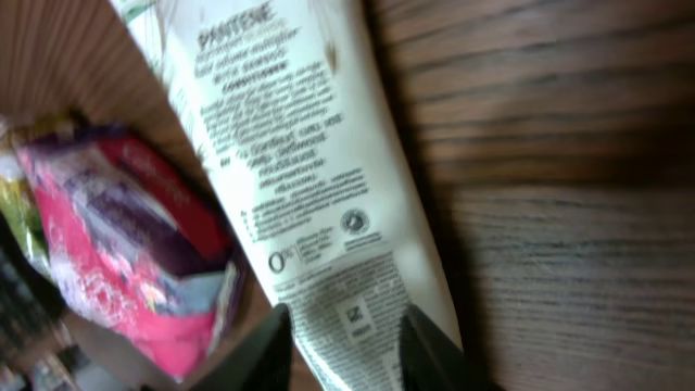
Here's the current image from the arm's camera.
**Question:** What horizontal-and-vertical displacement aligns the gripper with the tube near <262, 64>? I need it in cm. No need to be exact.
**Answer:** left: 2; up: 6

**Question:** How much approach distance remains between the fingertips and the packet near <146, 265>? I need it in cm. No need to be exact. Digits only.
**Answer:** 6

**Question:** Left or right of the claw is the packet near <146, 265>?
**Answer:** left

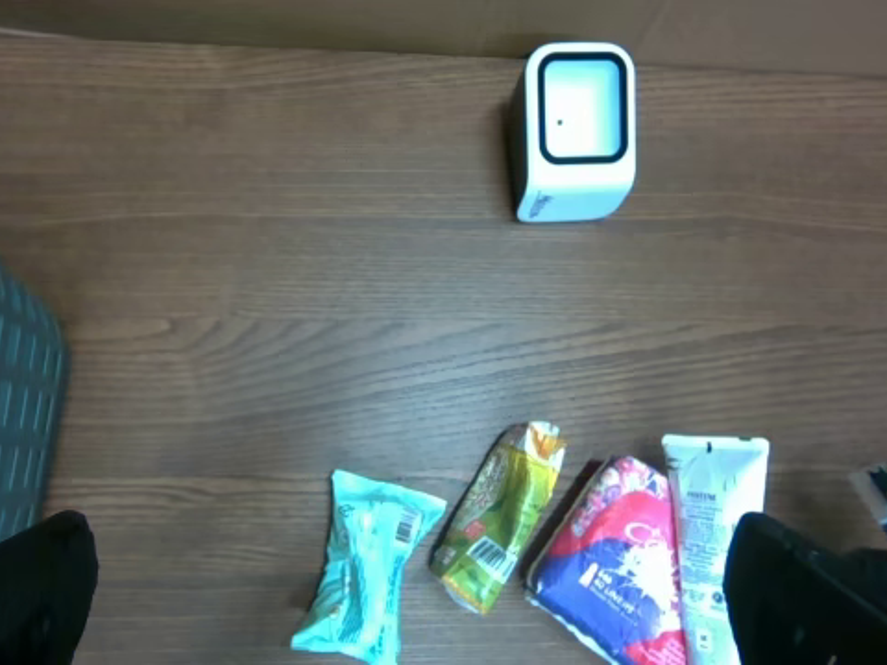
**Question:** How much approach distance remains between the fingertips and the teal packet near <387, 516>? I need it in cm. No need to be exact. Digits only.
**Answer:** 26

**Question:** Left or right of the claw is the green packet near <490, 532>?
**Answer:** right

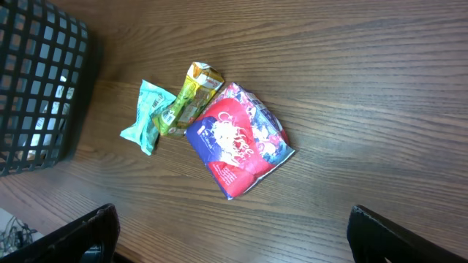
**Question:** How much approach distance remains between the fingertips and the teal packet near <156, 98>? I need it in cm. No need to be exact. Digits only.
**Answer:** 36

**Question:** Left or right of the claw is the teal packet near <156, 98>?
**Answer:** left

